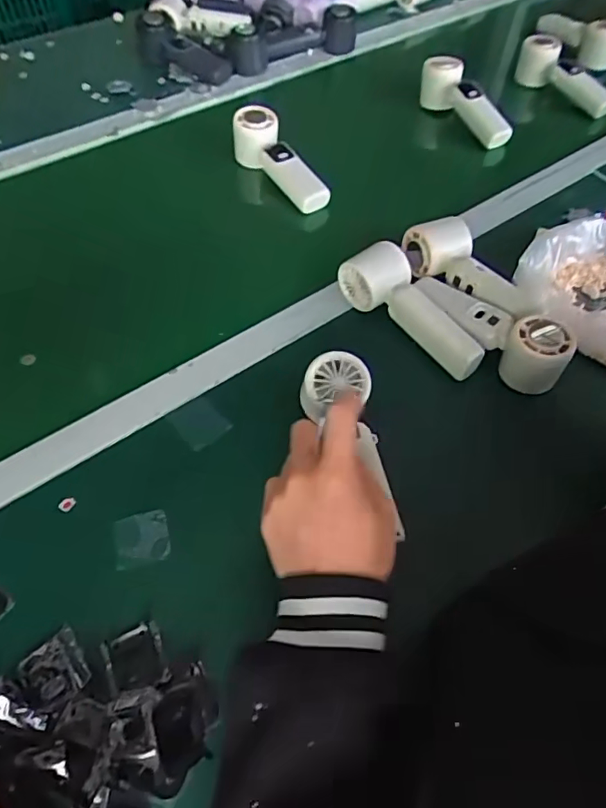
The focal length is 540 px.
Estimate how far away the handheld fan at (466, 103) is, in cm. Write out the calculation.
Edges: (425, 60), (492, 150)
Real size ~ 16.3 cm
Apparent size = sqrt((492 - 425)**2 + (150 - 60)**2) = 112 px
Distance from the camera = focal length * real size / apparent size = 540 * 16.3 / 112 = 78.6 cm
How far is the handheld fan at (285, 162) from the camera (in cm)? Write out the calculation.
Edges: (238, 109), (311, 214)
Real size ~ 16.5 cm
Apparent size = sqrt((311 - 238)**2 + (214 - 109)**2) = 128 px
Distance from the camera = focal length * real size / apparent size = 540 * 16.5 / 128 = 69.6 cm
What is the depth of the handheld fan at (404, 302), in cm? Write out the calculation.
Edges: (358, 253), (463, 380)
Real size ~ 16.4 cm
Apparent size = sqrt((463 - 358)**2 + (380 - 253)**2) = 165 px
Distance from the camera = focal length * real size / apparent size = 540 * 16.4 / 165 = 53.7 cm
